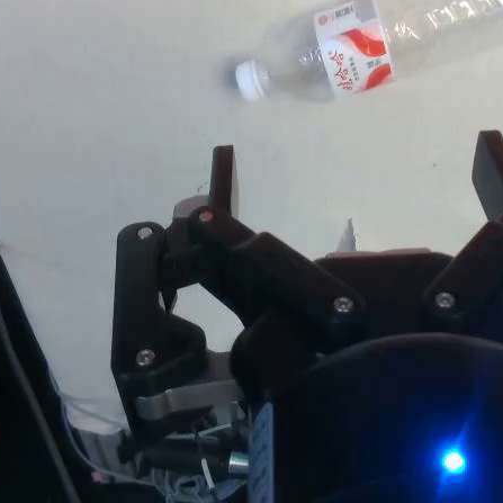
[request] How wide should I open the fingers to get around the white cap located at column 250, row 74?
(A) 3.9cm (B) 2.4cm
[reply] (B) 2.4cm
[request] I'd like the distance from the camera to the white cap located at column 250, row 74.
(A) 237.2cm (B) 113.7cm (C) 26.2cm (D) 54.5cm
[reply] (D) 54.5cm
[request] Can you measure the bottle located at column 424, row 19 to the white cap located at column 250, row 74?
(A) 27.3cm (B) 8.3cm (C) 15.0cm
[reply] (C) 15.0cm
